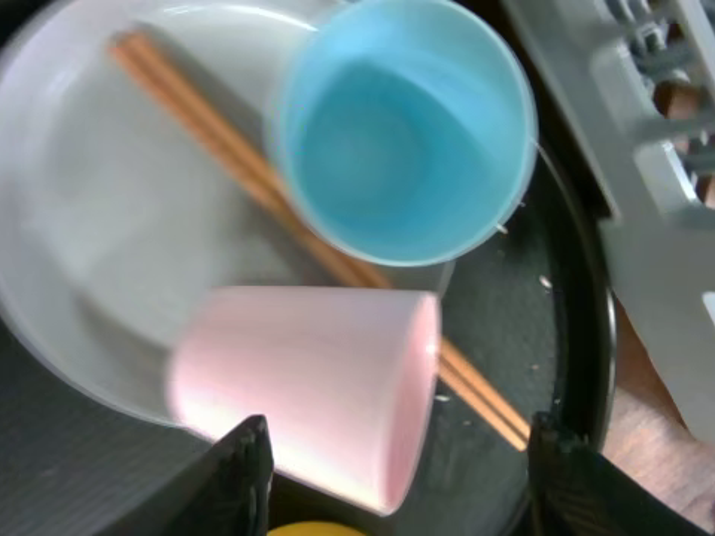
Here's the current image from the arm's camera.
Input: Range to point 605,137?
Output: approx. 19.9cm
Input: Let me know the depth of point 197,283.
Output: approx. 22.8cm
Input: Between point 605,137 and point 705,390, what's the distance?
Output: approx. 14.9cm
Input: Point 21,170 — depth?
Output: approx. 20.1cm
